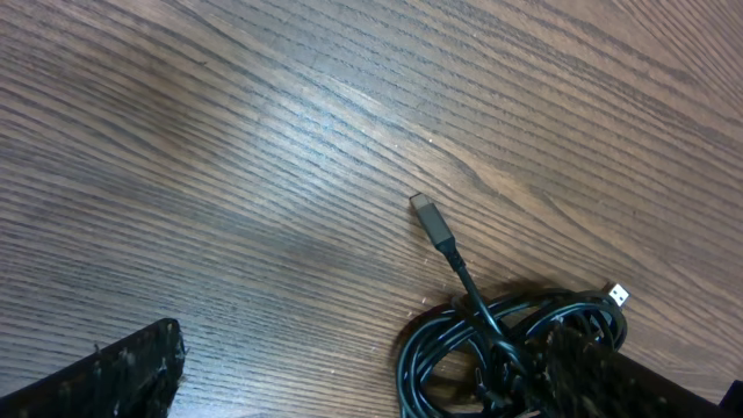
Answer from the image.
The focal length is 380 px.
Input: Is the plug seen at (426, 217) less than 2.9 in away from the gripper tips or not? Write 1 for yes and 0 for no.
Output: 0
